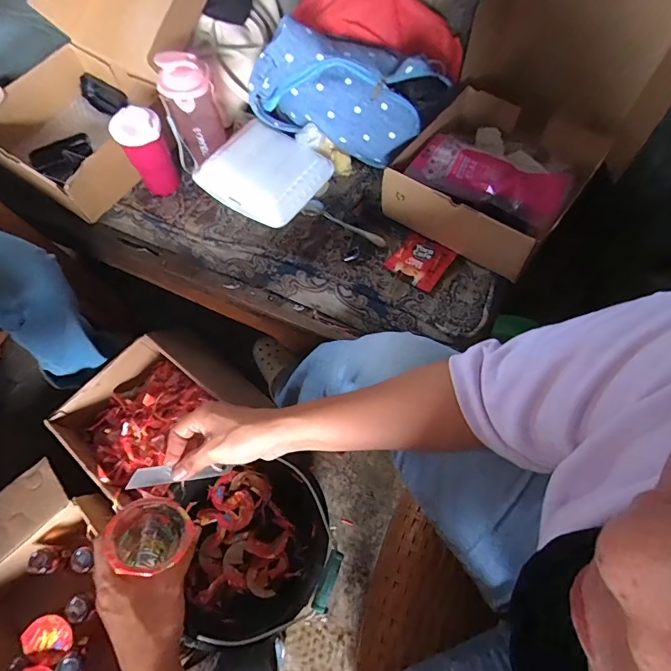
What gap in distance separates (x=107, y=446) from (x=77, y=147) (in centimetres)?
56.3

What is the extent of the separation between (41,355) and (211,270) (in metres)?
0.363

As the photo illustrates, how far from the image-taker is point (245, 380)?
2.983 feet

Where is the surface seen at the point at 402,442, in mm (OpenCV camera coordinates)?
(67, 107, 420)

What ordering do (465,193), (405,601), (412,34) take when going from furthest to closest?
(412,34), (465,193), (405,601)

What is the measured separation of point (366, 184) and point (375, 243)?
0.147 metres

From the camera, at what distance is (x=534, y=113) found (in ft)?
2.902

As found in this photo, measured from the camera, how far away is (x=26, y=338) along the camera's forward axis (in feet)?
2.299

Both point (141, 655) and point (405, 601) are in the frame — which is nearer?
point (141, 655)

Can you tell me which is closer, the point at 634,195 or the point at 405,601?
the point at 405,601

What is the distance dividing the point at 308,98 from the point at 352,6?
0.159 meters

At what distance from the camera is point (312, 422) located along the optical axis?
0.403 metres

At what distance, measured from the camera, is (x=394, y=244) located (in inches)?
27.96

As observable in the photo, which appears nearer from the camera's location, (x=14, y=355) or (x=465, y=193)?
(x=465, y=193)

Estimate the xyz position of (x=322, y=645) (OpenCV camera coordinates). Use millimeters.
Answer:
(-23, 564, 762)

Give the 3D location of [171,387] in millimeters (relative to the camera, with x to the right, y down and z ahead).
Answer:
(-346, 111, 889)

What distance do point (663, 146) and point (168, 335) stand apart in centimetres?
101.9

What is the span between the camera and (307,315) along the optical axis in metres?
0.702

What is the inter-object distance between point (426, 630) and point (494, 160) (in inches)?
25.77

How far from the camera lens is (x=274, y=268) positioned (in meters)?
0.691

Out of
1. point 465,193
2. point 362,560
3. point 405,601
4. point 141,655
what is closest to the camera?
point 141,655

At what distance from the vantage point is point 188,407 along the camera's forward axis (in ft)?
2.788

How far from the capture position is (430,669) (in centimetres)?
43.9
